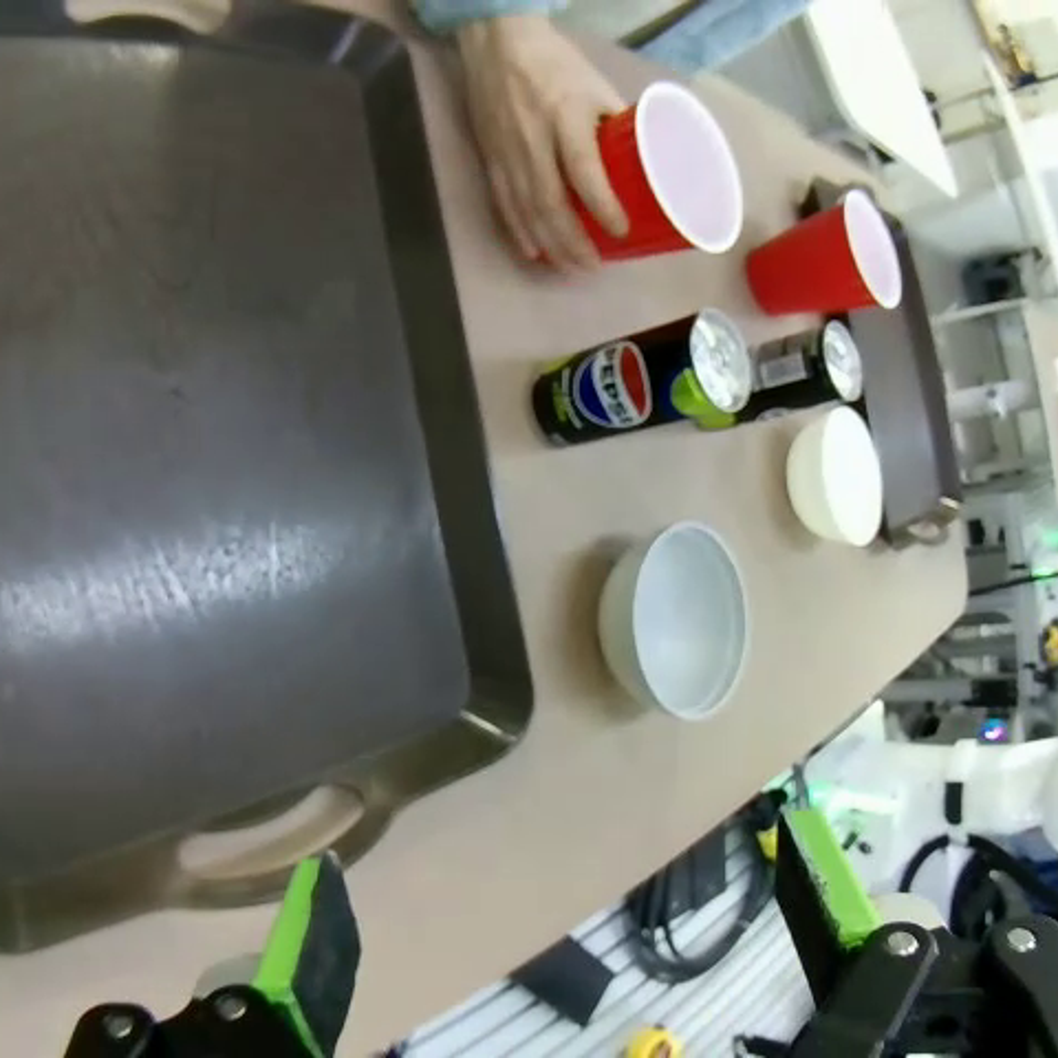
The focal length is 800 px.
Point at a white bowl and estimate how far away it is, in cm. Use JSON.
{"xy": [675, 600], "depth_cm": 50.1}
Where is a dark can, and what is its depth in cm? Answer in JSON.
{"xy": [686, 369], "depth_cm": 36.7}
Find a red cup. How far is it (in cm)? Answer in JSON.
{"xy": [836, 263], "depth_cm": 54.7}
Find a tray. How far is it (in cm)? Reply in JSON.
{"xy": [175, 574], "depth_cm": 30.9}
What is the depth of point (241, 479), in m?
0.336
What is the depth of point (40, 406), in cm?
27.1
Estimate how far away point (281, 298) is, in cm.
35.5
